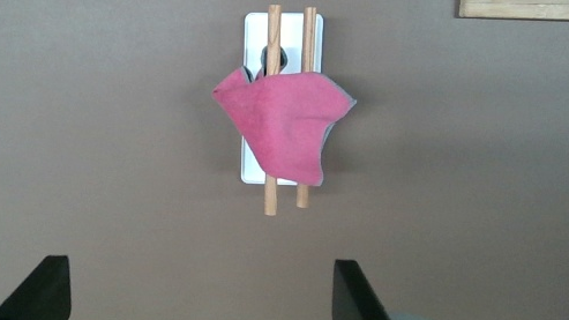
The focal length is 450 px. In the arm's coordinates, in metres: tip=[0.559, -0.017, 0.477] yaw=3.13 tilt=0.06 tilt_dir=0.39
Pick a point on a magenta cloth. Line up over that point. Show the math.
Magenta cloth: pixel (285, 116)
Going straight down, the gripper lands at: (243, 121)
Error right in the image ≈ 0.053 m
Error up in the image ≈ 0.022 m
Image right, in the arm's axes = (cos(yaw), sin(yaw)) = (cos(3.13), sin(3.13)) = (-1.000, 0.012)
Image up, in the arm's axes = (-sin(yaw), cos(yaw)) = (-0.012, -1.000)
Move = error right · image right + error up · image up = 0.053 · (-1.000, 0.012) + 0.022 · (-0.012, -1.000) = (-0.053, -0.021) m
Target = tip + move = (0.559, -0.017) + (-0.053, -0.021) = (0.506, -0.038) m
Length of the move = √((-0.053)² + (-0.021)²) = 0.057 m
Already lined up (within 0.02 m)? 0.057 ≥ 0.02, so no
